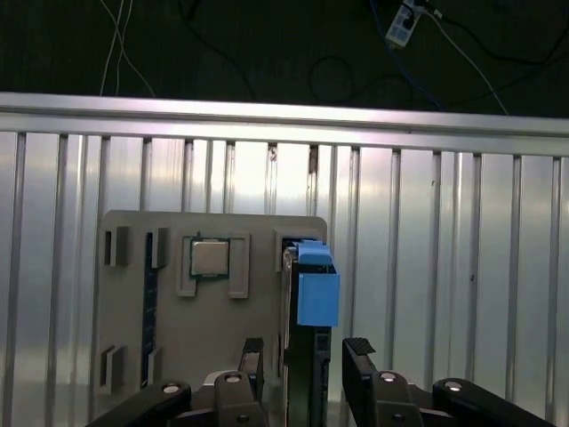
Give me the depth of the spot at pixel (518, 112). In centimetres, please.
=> 120.7 cm
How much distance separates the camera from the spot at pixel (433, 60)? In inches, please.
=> 47.0 in
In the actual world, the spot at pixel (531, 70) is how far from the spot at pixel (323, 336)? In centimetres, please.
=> 144.6 cm
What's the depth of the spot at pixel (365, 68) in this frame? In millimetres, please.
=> 1186 mm
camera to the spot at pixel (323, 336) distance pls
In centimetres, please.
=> 18.1 cm
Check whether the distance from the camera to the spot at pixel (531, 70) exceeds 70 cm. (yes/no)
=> yes
